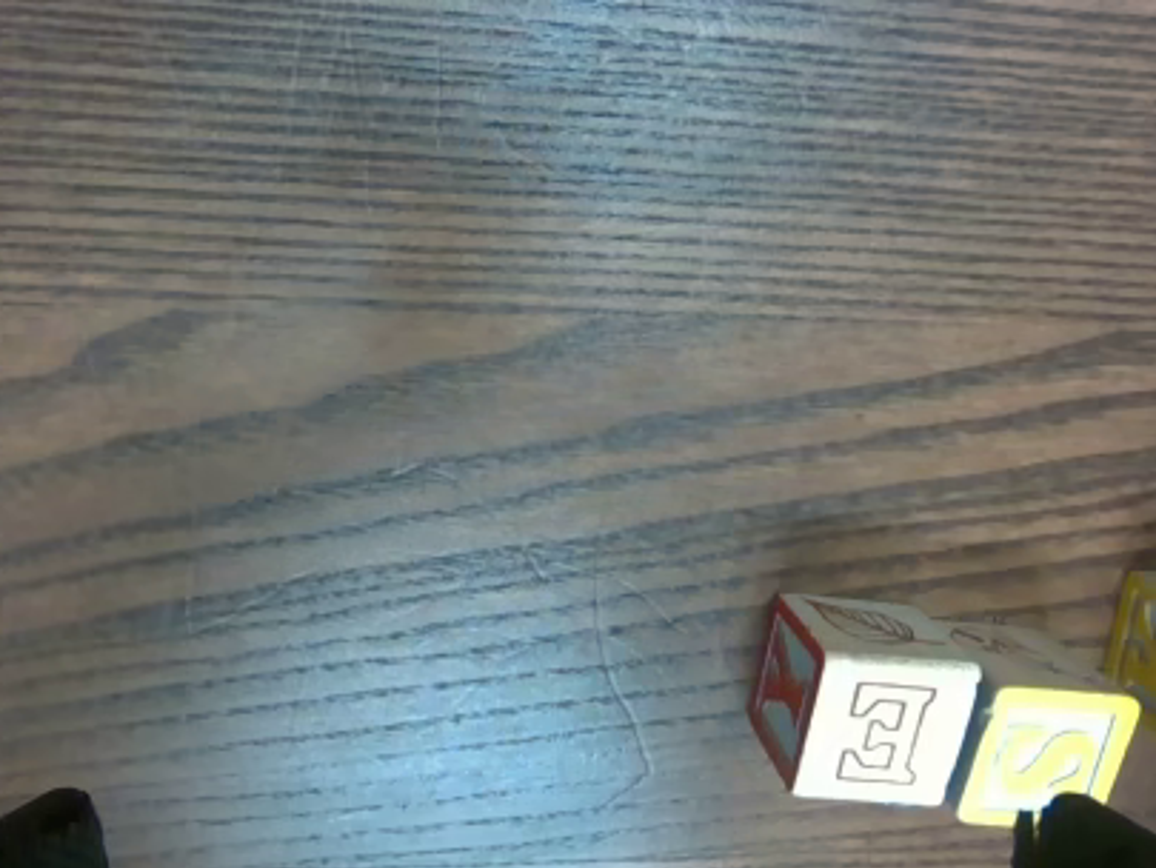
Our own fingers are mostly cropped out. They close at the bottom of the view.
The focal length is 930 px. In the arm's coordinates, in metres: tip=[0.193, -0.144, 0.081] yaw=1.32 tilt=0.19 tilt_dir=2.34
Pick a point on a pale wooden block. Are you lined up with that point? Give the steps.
Pale wooden block: pixel (866, 695)
Spot straight below the gripper: (503, 551)
Offset right in the image: about 0.064 m
Offset up in the image: about -0.019 m
Image right, in the arm's axes = (cos(yaw), sin(yaw)) = (cos(1.32), sin(1.32)) = (0.248, 0.969)
Image up, in the arm's axes = (-sin(yaw), cos(yaw)) = (-0.969, 0.248)
Move = offset right * image right + offset up * image up = 0.064 * (0.248, 0.969) + (-0.019) * (-0.969, 0.248) = (0.034, 0.057) m
New position = tip + move = (0.193, -0.144) + (0.034, 0.057) = (0.227, -0.087) m
Length of the move = sqrt(0.034^2 + 0.057^2) = 0.066 m
Lined up (within 0.02 m)? 0.066 >= 0.02, so no
